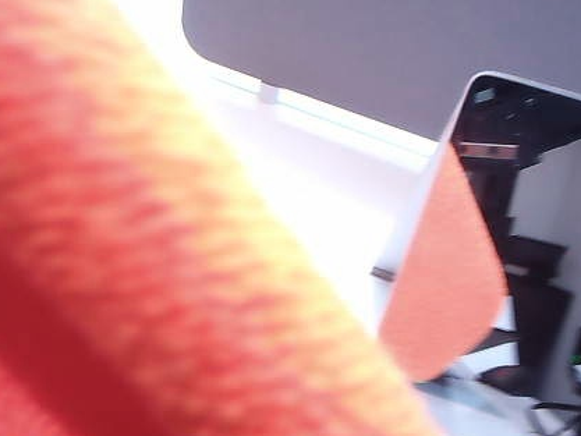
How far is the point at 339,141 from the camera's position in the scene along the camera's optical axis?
616 millimetres

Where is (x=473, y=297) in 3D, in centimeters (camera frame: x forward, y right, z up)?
(24.6, 7.1, -3.1)

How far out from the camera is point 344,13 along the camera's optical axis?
56.3 centimetres

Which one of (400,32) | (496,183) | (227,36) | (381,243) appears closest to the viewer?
(496,183)

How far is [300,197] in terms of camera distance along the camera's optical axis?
528 mm

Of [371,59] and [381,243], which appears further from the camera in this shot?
[371,59]

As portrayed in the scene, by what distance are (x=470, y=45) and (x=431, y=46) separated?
32mm

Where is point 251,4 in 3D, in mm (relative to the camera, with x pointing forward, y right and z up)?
(590, -36, 197)

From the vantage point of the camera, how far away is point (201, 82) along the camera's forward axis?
654mm

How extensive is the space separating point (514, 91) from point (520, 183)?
0.112ft

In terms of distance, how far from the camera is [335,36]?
57.9 centimetres

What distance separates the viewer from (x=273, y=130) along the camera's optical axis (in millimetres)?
607

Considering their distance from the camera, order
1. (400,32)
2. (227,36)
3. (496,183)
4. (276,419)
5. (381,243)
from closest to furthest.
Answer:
(276,419) → (496,183) → (381,243) → (400,32) → (227,36)

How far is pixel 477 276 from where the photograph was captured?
0.242 m

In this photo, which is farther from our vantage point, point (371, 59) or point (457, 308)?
point (371, 59)

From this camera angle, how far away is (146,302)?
57 mm

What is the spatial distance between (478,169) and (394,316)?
2.62 inches

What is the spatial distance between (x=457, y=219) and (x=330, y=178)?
0.329 metres

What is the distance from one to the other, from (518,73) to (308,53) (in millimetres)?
187

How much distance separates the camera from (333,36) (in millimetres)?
579

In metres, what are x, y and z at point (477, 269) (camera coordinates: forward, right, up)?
(0.241, 0.071, -0.020)

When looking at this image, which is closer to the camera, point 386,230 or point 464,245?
point 464,245

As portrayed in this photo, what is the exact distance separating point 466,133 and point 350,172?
34.8 centimetres
